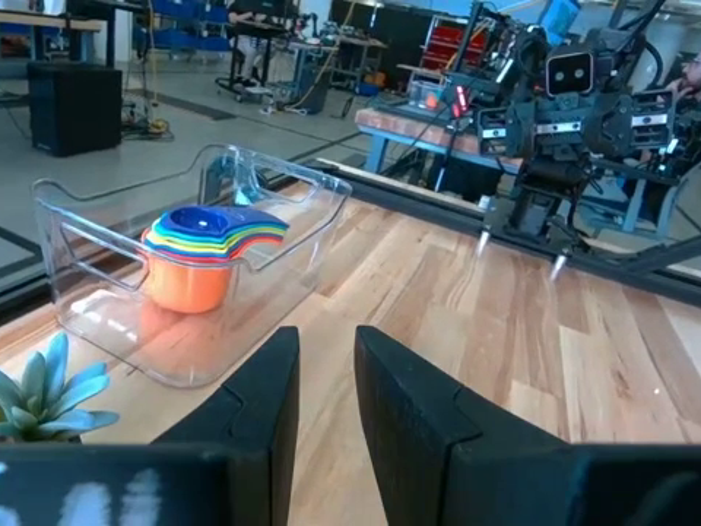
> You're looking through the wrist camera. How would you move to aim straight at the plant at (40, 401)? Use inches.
4.3 left; 2.3 down
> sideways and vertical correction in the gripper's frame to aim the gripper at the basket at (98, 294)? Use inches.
6.4 left; 3.7 down
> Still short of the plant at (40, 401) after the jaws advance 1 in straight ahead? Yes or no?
yes
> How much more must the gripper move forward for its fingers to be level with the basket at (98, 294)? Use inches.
9.8
